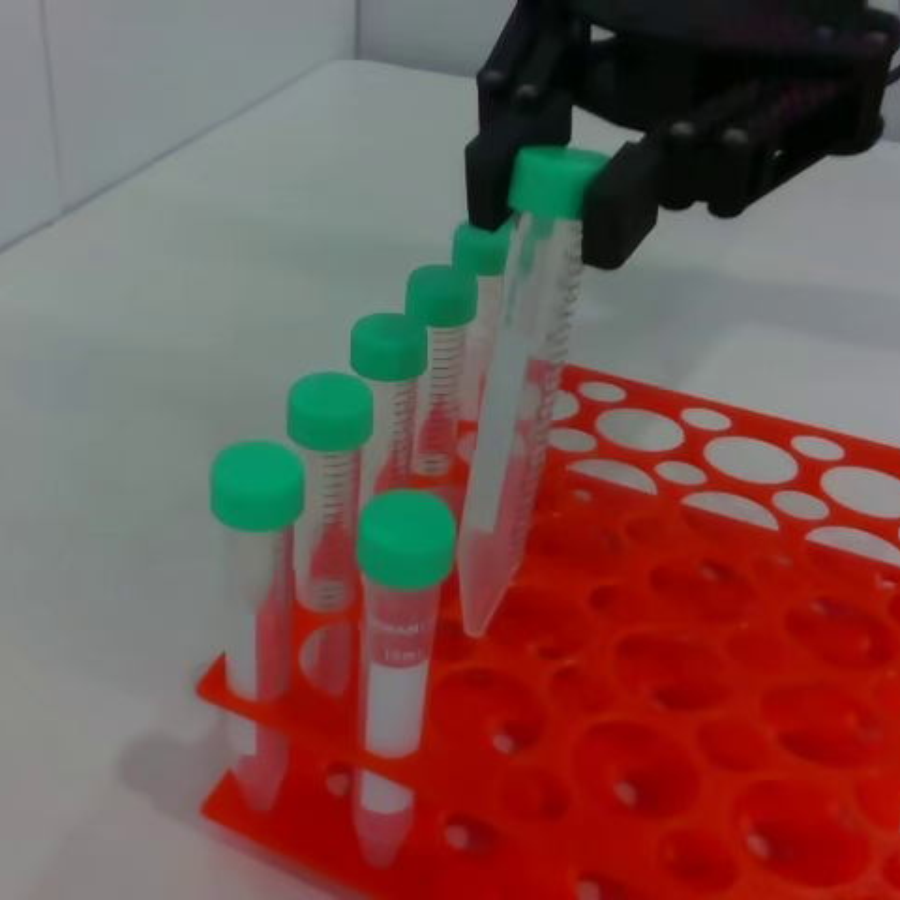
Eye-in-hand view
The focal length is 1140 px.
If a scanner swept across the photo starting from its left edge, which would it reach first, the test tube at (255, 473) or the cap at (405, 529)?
The test tube.
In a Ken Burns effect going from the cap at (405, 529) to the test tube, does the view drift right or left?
Left.
